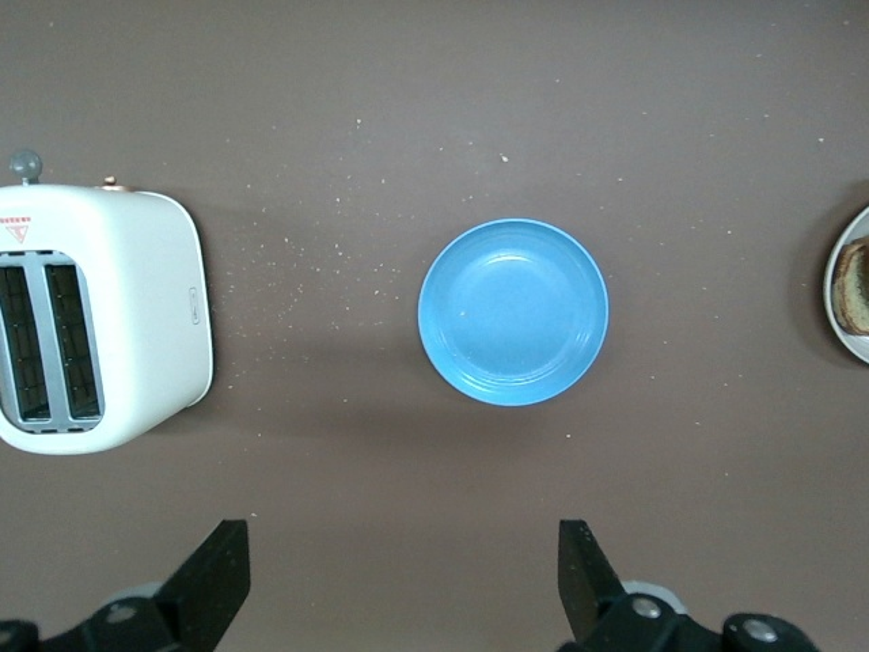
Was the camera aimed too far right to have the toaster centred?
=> yes
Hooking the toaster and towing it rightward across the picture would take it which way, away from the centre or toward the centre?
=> toward the centre
